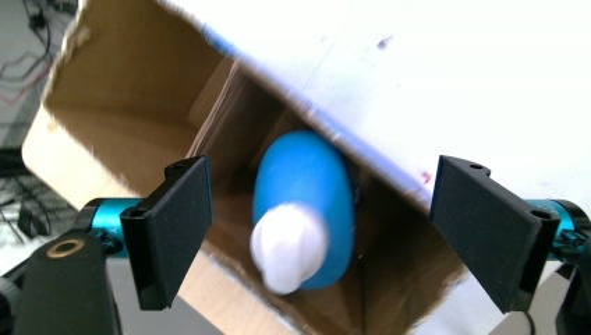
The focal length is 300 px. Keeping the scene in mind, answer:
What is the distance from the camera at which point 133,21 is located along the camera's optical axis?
7.93 inches

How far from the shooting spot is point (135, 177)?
18.7 centimetres

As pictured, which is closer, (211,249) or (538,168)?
(211,249)

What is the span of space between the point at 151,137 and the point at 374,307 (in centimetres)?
21.5

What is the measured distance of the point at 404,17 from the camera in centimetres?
28.6

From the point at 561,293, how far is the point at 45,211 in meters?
1.551

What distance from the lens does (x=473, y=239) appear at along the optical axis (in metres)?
0.086

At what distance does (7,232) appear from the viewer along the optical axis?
4.016 ft

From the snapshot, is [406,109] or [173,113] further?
[173,113]

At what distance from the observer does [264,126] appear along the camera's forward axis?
288 mm

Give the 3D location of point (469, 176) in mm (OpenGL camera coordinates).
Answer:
(50, -3, -87)

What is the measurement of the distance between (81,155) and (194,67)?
23.3 cm

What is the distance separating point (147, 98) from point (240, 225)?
0.479 ft

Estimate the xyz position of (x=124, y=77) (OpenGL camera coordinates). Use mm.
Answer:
(-129, 68, -227)

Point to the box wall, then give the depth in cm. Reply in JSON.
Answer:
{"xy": [377, 233], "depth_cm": 31.0}

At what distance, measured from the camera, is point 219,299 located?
0.387 meters

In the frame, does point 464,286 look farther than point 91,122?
Yes

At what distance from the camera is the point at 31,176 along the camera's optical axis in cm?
110.7
